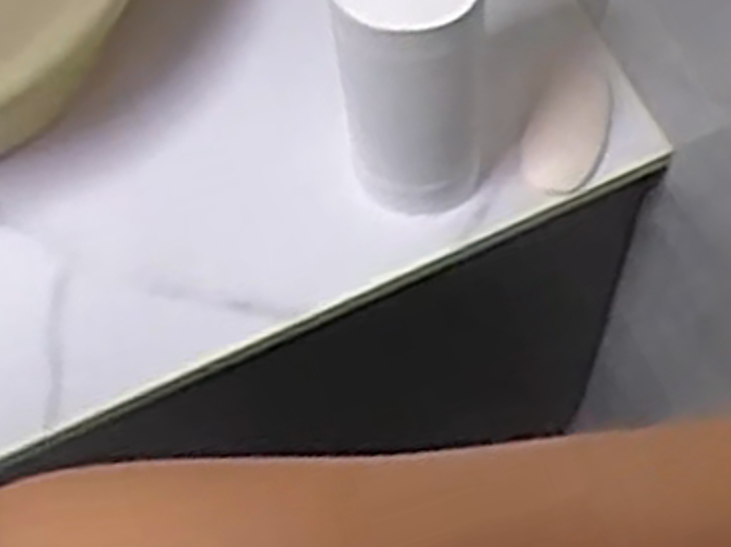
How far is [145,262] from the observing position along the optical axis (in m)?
0.701

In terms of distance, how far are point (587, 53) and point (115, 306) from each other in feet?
0.900

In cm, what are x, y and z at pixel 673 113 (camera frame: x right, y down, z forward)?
(16.1, -8.3, 71.8)

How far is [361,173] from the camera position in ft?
2.222

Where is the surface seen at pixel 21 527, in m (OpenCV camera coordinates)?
(-0.086, 0.064, 0.372)

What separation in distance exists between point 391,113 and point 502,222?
0.112 meters

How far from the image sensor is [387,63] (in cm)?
58.0

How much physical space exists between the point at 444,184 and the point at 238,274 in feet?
0.358

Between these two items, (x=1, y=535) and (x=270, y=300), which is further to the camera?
(x=270, y=300)

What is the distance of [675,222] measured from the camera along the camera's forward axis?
0.770 metres

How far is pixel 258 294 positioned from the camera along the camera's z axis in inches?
27.10

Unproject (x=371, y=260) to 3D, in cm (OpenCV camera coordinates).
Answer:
(0.4, -0.7, 68.4)

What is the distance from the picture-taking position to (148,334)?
0.699m

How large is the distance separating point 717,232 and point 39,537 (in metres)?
0.486

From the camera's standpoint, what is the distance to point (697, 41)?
66.4 cm

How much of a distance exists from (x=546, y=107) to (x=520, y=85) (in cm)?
2.0

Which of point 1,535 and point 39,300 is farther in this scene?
point 39,300

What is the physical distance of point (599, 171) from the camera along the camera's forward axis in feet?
2.313

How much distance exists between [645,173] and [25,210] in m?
0.317

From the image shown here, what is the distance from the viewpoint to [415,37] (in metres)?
0.559
